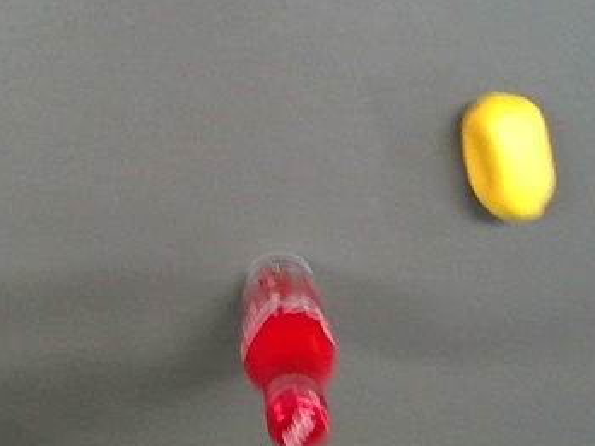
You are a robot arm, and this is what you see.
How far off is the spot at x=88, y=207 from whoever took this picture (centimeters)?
43.5 cm
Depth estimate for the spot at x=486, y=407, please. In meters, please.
0.497 m
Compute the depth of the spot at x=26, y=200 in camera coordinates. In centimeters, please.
42.9 cm
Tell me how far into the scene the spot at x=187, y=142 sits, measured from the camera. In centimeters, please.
43.3 cm
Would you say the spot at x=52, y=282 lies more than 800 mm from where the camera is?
No
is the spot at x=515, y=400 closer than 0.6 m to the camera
Yes
